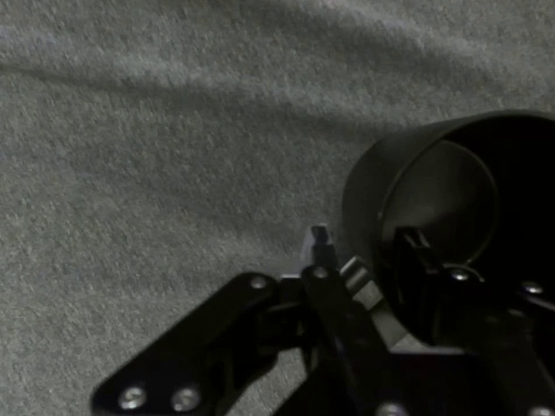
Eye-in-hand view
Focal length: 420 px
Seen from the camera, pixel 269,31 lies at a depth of 9 in.
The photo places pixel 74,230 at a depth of 9 in.
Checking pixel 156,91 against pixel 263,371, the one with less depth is pixel 263,371.
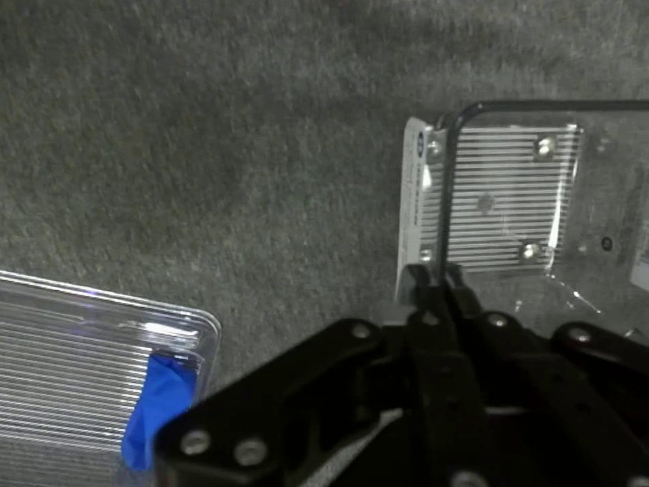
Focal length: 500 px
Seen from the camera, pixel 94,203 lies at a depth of 9 in.
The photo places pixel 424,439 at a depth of 3 in.
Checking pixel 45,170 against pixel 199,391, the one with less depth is pixel 45,170.
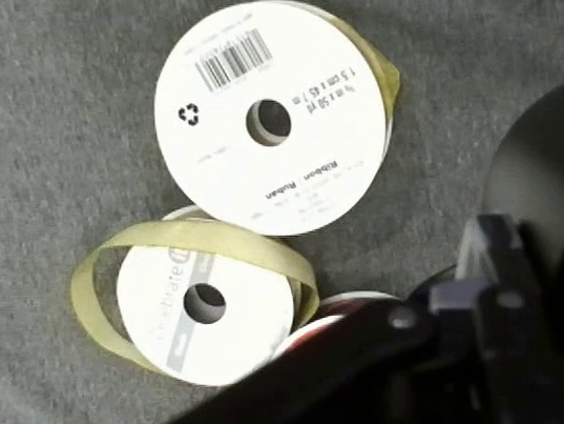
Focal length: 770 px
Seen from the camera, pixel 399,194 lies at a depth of 14 in.
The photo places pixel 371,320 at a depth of 5 in.
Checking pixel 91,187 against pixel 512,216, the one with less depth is pixel 512,216.
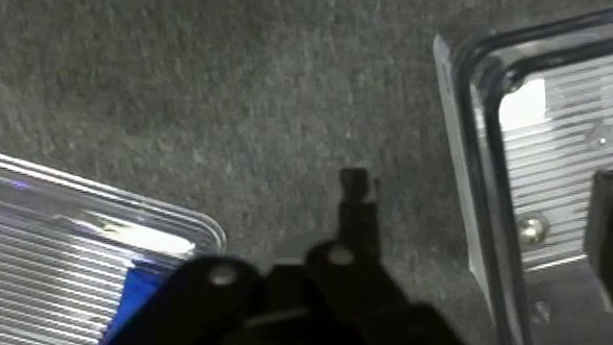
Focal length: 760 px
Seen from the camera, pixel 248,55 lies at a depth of 10 in.
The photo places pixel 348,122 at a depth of 10 in.
